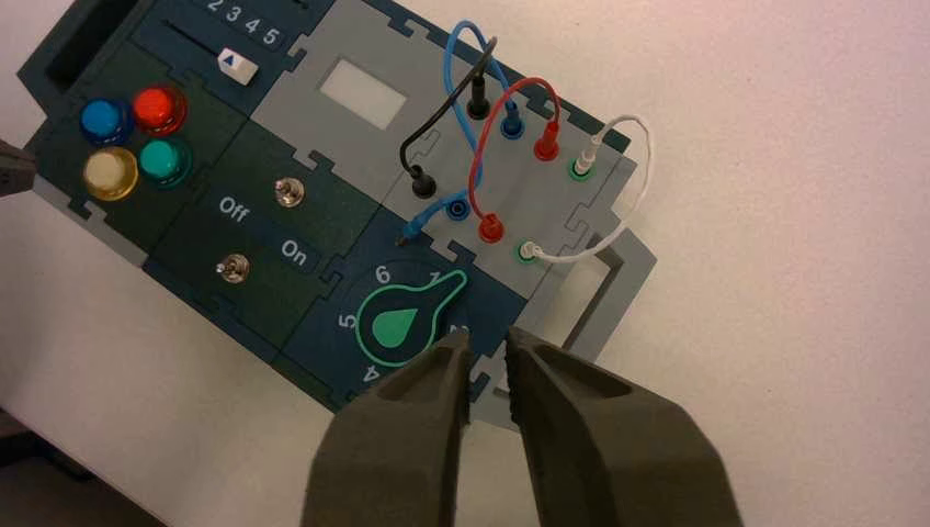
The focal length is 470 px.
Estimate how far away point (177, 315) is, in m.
0.35
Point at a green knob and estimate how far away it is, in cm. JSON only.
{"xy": [400, 323], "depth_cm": 23.5}
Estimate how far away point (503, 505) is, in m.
0.31
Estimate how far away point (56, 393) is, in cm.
35.2
